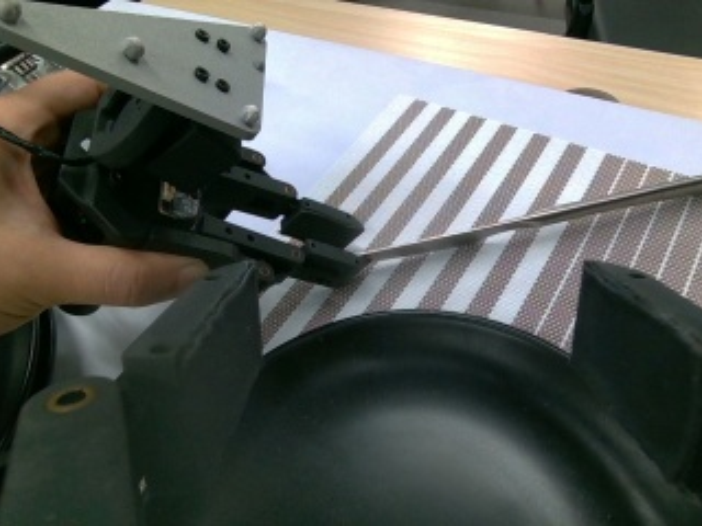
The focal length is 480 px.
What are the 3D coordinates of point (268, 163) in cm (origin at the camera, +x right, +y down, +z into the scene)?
(-5.6, -6.9, 33.3)

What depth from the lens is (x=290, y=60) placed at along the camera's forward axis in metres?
0.41

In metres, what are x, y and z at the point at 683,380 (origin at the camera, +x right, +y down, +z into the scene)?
(0.050, 0.018, 0.069)

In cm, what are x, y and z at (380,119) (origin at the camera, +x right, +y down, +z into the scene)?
(2.1, -10.2, 33.7)

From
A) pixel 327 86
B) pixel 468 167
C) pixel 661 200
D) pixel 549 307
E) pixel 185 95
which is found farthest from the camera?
pixel 327 86

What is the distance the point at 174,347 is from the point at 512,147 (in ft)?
0.89

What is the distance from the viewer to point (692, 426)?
0.07 metres

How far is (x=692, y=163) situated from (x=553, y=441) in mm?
186

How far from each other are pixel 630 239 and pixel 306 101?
0.25 m

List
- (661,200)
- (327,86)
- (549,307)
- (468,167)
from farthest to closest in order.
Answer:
(327,86) → (468,167) → (661,200) → (549,307)

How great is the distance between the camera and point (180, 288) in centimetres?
18.4

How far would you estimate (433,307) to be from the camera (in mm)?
241

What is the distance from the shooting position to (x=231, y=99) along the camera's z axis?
0.15 m

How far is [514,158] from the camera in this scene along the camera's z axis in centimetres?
28.8

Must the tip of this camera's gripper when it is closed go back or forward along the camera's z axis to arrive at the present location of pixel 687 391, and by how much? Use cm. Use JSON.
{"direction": "back", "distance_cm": 4.4}

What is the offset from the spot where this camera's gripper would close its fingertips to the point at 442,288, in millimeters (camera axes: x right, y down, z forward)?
(33, 7, 134)

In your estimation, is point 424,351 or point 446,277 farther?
point 446,277

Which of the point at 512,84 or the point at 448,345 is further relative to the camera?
the point at 512,84

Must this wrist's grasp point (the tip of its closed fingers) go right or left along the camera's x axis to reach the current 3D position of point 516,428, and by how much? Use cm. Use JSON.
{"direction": "right", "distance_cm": 5.2}

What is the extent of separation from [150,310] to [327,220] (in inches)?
4.65

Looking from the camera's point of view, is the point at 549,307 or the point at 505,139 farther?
the point at 505,139

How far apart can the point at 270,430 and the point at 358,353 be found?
5.0 cm

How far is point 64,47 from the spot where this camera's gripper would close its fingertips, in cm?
10.8

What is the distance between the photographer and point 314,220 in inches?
9.70

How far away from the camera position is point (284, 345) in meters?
0.21

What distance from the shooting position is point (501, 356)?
0.645 ft

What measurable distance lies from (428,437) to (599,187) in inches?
6.72
